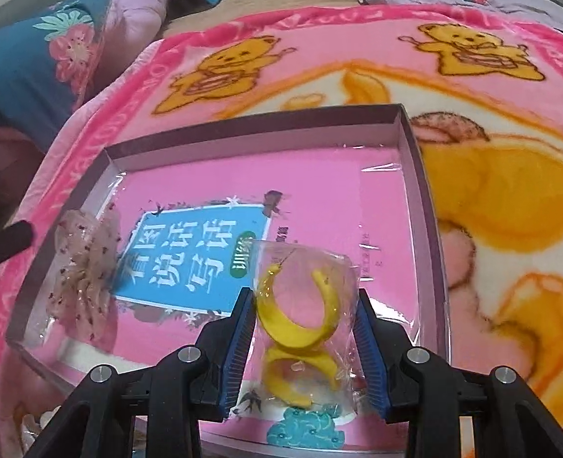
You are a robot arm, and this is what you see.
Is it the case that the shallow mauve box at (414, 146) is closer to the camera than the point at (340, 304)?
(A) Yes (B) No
B
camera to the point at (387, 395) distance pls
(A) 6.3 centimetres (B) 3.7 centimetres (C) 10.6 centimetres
A
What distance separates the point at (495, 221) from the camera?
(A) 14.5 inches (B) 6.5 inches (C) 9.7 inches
B
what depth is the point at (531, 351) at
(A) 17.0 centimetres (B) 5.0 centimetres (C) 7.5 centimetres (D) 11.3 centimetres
D
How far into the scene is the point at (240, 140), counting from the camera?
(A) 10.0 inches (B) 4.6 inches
A
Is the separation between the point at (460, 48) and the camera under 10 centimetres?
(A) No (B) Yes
A
